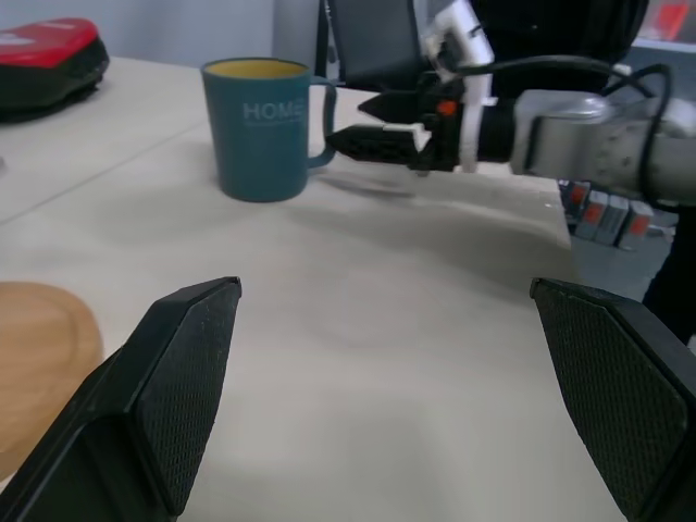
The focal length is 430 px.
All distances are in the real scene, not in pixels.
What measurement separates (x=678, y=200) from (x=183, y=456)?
0.31 meters

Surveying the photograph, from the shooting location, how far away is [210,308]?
0.273ft

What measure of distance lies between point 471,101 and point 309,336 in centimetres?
19.9

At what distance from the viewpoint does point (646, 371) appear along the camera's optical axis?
64 millimetres

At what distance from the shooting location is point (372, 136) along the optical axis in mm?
327

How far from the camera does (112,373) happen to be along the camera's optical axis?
6.1 cm

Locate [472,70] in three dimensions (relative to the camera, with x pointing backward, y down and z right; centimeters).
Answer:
(-28.3, -12.7, 8.3)

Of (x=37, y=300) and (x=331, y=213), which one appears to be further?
(x=331, y=213)

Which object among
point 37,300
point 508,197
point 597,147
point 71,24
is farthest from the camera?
point 71,24

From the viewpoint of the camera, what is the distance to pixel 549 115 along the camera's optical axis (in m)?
0.29

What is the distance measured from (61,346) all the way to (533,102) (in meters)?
0.32

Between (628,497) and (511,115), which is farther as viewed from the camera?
(511,115)

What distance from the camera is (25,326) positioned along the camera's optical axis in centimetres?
20.5

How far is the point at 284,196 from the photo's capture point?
1.128 ft

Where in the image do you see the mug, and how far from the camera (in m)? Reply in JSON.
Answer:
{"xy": [259, 131], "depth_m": 0.304}

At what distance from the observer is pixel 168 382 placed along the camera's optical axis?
0.07 meters

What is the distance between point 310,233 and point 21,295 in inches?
6.77

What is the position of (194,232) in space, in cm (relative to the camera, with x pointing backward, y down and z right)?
(-30.0, -2.0, -10.7)
